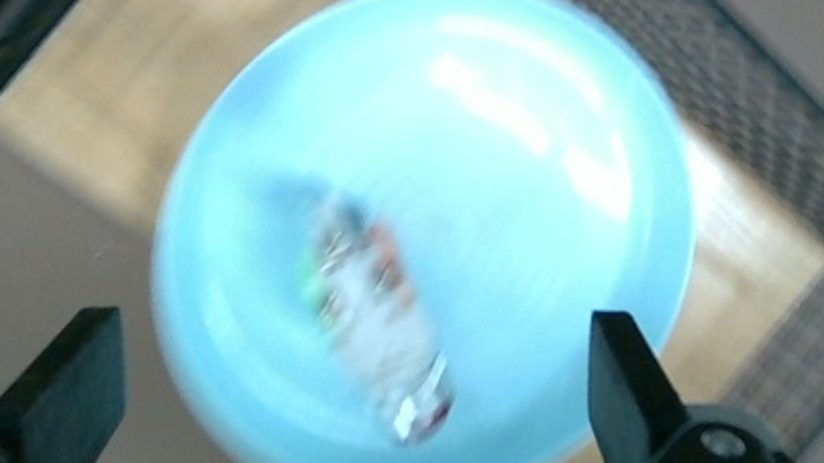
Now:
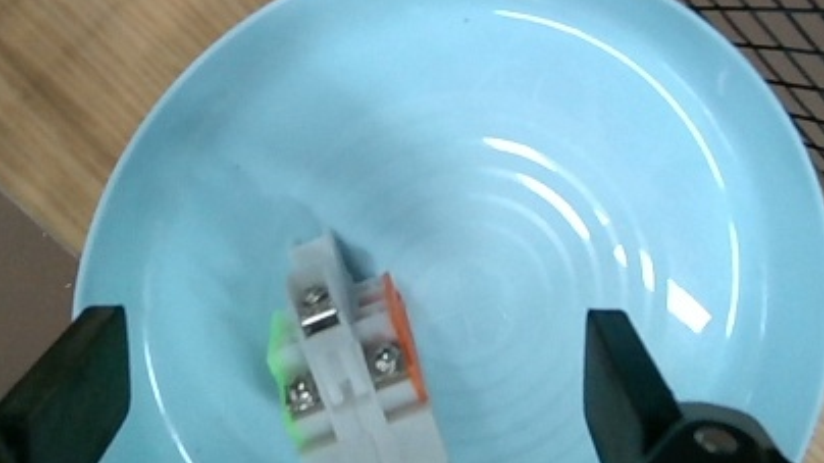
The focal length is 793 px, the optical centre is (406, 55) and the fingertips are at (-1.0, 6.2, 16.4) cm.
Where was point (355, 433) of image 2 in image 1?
[368, 328]
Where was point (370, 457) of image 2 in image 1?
[379, 342]
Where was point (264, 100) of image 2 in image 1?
[279, 104]
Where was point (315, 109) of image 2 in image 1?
[315, 106]
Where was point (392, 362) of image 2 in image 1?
[389, 278]
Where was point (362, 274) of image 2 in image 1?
[362, 218]
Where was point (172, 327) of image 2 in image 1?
[229, 270]
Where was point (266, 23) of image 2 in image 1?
[277, 52]
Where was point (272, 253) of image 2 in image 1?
[295, 211]
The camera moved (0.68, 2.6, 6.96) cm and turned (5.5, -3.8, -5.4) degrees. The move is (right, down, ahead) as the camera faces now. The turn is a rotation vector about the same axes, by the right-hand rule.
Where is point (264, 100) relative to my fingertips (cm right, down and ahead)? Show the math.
Match in image 1: (279, 104)
Lens distortion: small
Without the rotation = (279, 104) rotated by (-5.5, 3.8, 5.4) degrees = (324, 170)
Shift in y = 170 - 100 = 70 px
Pixels from centre = 170 - 55 = 115 px
Depth = (focal length · move down - pixels from centre · move ahead) / shift = (793 · 2.6 - 115 · 6.96) / 70 = (2061.8 - 800.4) / 70 = 1261.4 / 70 = 18.0 cm
Right of the camera = (x - centre x) · depth / focal length = (264 - 406) · 18.0 / 793 = -3.2 cm
Down from the camera = (y - centre y) · depth / focal length = (100 - 55) · 18.0 / 793 = 1.0 cm
Offset = (right, down, depth) - fingertips = (-3.2, 1.0, 18.0) - (-1.0, 6.2, 16.4) = (-2.2, -5.2, 1.6) cm
Between the fingers? no
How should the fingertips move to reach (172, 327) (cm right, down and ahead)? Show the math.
Match in image 1: (229, 270)
Lens distortion: small
Without the rotation = (229, 270) rotated by (-5.5, 3.8, 5.4) degrees = (256, 335)
Shift in x = 256 - 172 = 84 px
Pixels from centre = 256 - 406 = -150 px
Depth = (focal length · move right - pixels from centre · move ahead) / shift = (793 · 0.68 - (-150) · 6.96) / 84 = (539.24 - (-1044)) / 84 = 1583.24 / 84 = 18.8 cm
Right of the camera = (x - centre x) · depth / focal length = (172 - 406) · 18.8 / 793 = -5.5 cm
Down from the camera = (y - centre y) · depth / focal length = (327 - 55) · 18.8 / 793 = 6.4 cm
Offset = (right, down, depth) - fingertips = (-5.5, 6.4, 18.8) - (-1.0, 6.2, 16.4) = (-4.5, 0.2, 2.4) cm
Between the fingers? no
